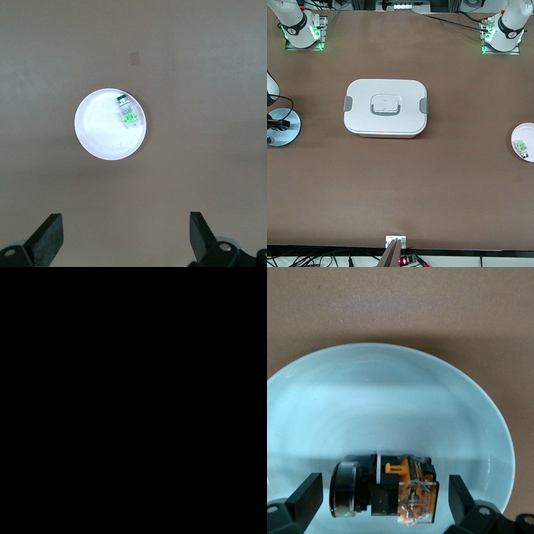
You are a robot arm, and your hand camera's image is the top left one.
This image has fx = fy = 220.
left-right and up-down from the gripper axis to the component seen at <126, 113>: left 0.027 m, up 0.085 m
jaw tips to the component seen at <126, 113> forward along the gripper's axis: 0.378 m
